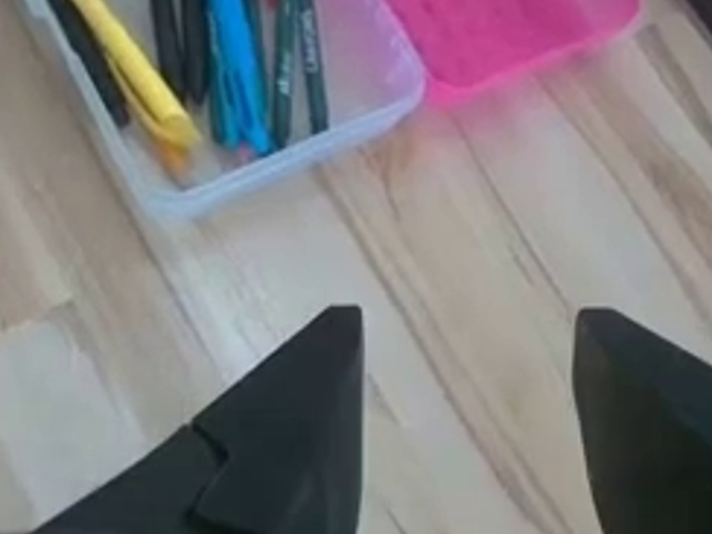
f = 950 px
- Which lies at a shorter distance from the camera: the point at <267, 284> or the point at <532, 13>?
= point at <267, 284>
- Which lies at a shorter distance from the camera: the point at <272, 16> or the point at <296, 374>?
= point at <296, 374>
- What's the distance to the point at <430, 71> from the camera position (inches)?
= 17.4
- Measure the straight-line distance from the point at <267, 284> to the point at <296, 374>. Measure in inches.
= 11.9
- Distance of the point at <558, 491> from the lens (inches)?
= 15.4
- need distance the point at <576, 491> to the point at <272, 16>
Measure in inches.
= 9.6
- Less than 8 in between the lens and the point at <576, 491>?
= No.
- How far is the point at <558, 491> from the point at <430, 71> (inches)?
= 7.7
